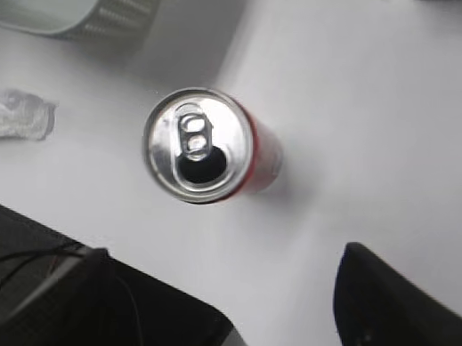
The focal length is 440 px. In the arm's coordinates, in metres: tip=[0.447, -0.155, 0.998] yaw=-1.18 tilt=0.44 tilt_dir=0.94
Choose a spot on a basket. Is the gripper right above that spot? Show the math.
Basket: at (49, 15)
Spot straight below the gripper: (289, 208)
Error right in the picture ~ -0.197 m
Error up in the picture ~ 0.157 m
Picture right, in the arm's axes = (cos(yaw), sin(yaw)) = (cos(-1.18), sin(-1.18)) = (0.381, -0.925)
Picture up, in the arm's axes = (-sin(yaw), cos(yaw)) = (0.925, 0.381)
Move = error right * picture right + error up * picture up = -0.197 * (0.381, -0.925) + 0.157 * (0.925, 0.381) = (0.070, 0.242) m
New position = tip + move = (0.447, -0.155) + (0.070, 0.242) = (0.517, 0.087) m
Distance to move = sqrt(0.070**2 + 0.242**2) = 0.252 m
Lined up (within 0.02 m)? 0.252 >= 0.02, so no
